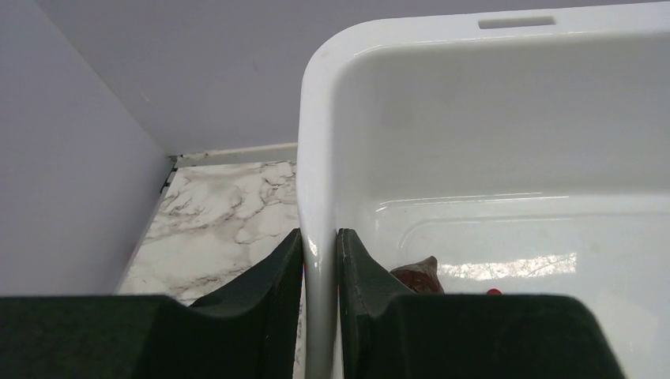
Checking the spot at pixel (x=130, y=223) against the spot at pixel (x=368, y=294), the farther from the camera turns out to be the spot at pixel (x=130, y=223).
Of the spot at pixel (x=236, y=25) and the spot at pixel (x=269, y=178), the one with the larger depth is the spot at pixel (x=269, y=178).
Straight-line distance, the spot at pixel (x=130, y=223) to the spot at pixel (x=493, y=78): 19 inches.
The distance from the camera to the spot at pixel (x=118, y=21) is 15 inches.
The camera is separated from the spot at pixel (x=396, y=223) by 11 inches.
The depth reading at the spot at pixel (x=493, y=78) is 7 inches.
